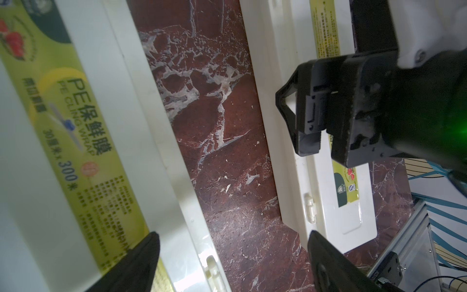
Q1. How should the TCP move, along its own three axes, to reach the label at (86, 179)?
A) left: 8.3 cm, then up: 3.0 cm, then forward: 1.3 cm B) left: 8.3 cm, then down: 3.0 cm, then forward: 1.3 cm C) right: 8.3 cm, then down: 3.0 cm, then forward: 1.3 cm D) right: 8.3 cm, then up: 3.0 cm, then forward: 1.3 cm
A1. A

